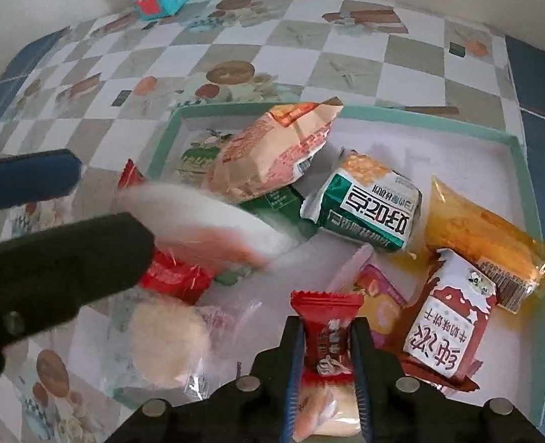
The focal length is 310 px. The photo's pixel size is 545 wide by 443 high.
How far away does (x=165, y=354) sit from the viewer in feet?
0.517

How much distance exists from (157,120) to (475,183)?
0.299m

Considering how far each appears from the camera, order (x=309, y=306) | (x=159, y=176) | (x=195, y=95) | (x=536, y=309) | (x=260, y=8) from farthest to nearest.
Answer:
(x=260, y=8) → (x=195, y=95) → (x=159, y=176) → (x=536, y=309) → (x=309, y=306)

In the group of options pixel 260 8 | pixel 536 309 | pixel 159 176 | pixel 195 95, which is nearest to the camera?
pixel 536 309

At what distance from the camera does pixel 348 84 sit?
0.268 m

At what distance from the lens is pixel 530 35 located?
268 millimetres

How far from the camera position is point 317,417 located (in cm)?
13.3

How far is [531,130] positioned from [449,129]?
120 mm

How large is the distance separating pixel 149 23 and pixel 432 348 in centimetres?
53.9

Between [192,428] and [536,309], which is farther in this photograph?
[536,309]

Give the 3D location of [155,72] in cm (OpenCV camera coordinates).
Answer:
(-14.6, -17.7, 32.2)

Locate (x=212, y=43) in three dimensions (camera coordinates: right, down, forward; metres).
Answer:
(-0.080, -0.215, 0.327)

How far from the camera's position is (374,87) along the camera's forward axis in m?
0.264

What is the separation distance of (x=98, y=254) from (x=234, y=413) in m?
0.049

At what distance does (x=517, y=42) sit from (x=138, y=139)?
501mm

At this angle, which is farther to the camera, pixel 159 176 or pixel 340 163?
pixel 159 176

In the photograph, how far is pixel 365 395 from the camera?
2.86 inches

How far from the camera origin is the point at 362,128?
236mm

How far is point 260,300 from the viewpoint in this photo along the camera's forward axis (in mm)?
203

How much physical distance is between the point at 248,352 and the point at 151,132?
22.3cm

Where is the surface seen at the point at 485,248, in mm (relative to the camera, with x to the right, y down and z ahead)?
(123, 14, 149)

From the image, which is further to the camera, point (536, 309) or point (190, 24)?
point (190, 24)

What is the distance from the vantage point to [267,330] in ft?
0.639
